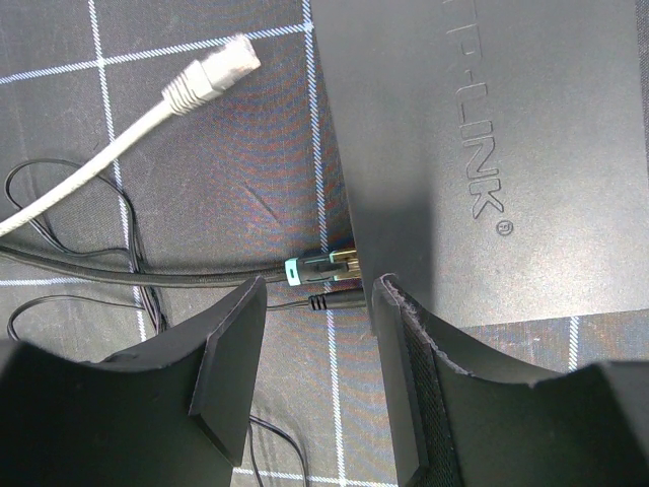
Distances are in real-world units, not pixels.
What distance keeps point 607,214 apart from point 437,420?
0.341ft

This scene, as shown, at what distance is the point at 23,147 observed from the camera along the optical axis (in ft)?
0.684

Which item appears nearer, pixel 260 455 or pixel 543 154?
pixel 543 154

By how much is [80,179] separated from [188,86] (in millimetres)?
78

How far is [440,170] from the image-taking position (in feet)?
0.462

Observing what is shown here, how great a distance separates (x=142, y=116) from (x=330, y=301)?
0.127m

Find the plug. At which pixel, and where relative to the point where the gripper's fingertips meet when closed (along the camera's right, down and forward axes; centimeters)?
(213, 73), offset (-4.4, -8.9, 1.5)

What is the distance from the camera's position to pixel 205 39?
0.177 metres

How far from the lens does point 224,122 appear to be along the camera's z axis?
182 mm

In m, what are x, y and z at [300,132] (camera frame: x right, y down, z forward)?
(-0.011, -0.049, 0.175)

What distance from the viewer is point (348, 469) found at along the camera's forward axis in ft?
0.654

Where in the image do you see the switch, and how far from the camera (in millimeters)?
(487,152), 137 millimeters

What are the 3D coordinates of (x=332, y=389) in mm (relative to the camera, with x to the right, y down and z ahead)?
(3, 71, 193)

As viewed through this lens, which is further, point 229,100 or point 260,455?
point 260,455

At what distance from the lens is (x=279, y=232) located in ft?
0.608

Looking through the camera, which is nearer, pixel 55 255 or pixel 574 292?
pixel 574 292

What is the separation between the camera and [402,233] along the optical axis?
148mm

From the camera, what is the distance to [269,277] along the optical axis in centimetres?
18.3

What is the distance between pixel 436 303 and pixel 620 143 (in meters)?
0.080
